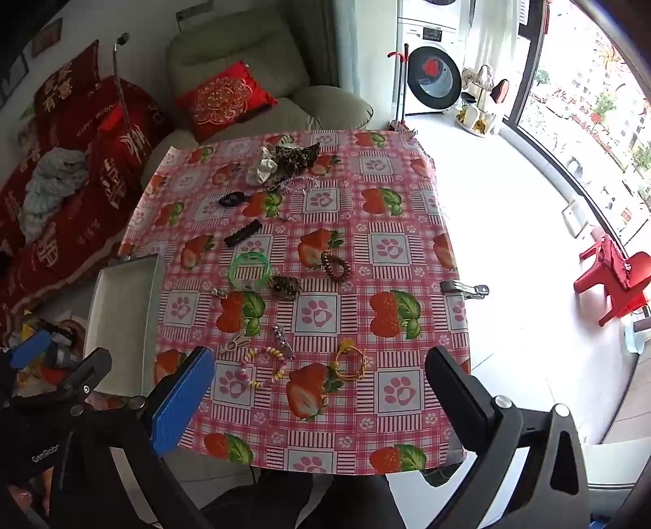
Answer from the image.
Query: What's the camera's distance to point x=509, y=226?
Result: 44.8 in
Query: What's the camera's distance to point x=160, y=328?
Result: 15.7 in
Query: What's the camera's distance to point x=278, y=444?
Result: 11.9 in
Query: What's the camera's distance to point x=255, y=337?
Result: 15.0 in
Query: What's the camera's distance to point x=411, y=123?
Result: 63.8 in
